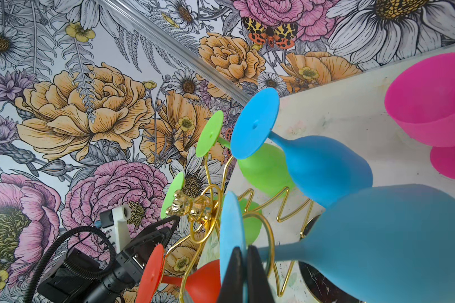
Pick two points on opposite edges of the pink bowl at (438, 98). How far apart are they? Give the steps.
Physical size ≈ 9.7 cm
Edges: (431, 57), (447, 146)
Size in pixels = sqrt((447 - 431)^2 + (146 - 57)^2) = 90 px
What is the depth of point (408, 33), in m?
0.385
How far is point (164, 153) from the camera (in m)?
0.735
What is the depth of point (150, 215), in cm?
71.6
